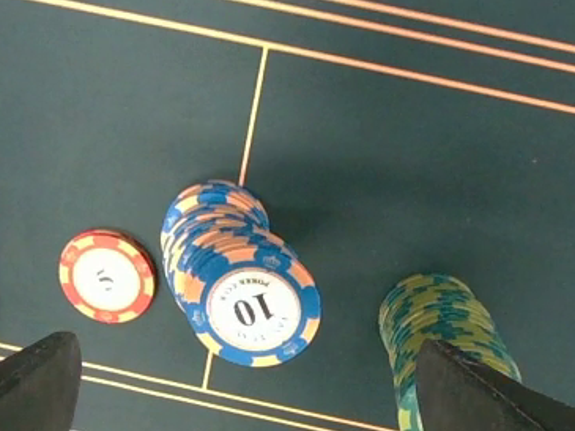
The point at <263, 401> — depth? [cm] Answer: 27.2 centimetres
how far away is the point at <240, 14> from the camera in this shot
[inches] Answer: 8.6 inches
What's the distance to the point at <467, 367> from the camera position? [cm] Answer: 11.7 centimetres
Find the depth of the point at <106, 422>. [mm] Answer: 283 millimetres
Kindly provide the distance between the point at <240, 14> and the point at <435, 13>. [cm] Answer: 6.6 centimetres
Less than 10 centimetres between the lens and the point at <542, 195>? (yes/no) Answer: no
